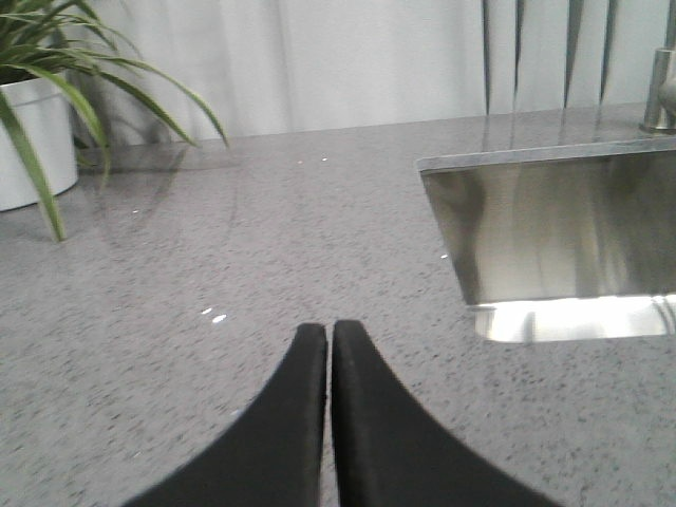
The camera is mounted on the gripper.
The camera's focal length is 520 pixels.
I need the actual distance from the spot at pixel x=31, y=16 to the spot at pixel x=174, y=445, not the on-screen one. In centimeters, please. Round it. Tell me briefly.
Roughly 51 cm.
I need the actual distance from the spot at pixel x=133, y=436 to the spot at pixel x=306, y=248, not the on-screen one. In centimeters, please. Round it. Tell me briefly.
Roughly 20 cm.
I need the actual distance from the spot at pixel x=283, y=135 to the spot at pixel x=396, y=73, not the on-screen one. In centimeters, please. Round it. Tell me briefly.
Roughly 18 cm.
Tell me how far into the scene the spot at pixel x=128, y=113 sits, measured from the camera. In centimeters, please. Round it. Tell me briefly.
76 cm, roughly.
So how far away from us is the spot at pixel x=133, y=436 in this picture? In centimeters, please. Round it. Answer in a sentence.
I'd say 24 cm.
